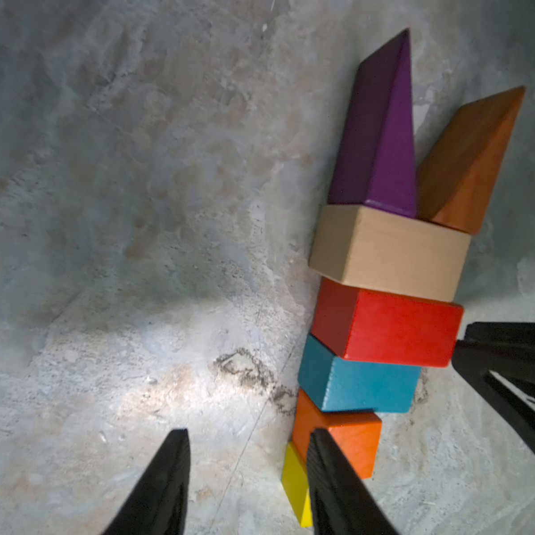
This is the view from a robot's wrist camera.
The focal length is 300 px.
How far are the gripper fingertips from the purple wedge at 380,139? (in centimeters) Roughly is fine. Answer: Approximately 11 cm.
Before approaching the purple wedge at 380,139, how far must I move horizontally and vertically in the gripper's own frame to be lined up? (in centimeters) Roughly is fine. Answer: Right by 5 cm, then up by 8 cm.
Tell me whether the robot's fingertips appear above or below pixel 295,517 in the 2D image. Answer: Above.
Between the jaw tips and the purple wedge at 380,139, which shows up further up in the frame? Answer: The purple wedge at 380,139.
